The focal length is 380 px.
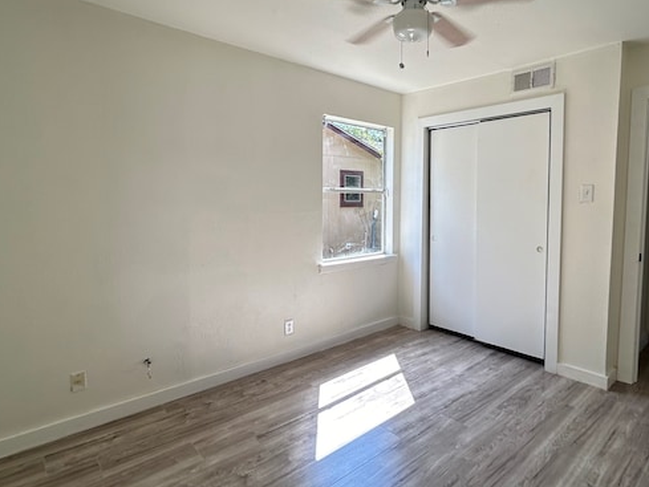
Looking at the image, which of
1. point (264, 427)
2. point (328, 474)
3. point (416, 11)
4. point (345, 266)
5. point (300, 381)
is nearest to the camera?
point (416, 11)

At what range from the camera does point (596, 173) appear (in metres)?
2.66

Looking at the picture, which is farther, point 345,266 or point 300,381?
point 345,266

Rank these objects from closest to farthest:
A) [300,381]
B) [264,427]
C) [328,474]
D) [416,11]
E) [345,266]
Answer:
[416,11] → [328,474] → [264,427] → [300,381] → [345,266]

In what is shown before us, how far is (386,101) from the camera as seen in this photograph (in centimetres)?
385

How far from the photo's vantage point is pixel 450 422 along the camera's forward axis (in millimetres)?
2407

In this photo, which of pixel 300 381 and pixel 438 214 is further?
pixel 438 214

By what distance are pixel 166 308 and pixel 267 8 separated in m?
2.01

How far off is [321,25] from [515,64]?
5.59 ft

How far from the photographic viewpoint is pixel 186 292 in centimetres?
276

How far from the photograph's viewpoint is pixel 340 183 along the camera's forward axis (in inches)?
142

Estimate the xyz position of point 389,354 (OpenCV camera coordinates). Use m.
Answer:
(0.60, 0.99, 3.44)

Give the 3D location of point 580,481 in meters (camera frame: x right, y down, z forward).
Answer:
(1.28, 1.18, 1.88)

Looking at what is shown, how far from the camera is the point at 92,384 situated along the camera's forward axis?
2480 millimetres

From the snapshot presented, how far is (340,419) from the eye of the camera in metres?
2.48

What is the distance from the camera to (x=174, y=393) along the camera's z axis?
2.79 m

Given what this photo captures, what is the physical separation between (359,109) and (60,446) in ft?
10.8

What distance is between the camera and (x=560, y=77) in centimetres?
277

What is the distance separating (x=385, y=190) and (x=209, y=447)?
9.11ft

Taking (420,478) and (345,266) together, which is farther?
(345,266)

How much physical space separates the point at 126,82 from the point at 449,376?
307cm

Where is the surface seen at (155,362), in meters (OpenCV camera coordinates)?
(-1.11, 0.79, 2.70)

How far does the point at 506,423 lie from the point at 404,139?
110 inches
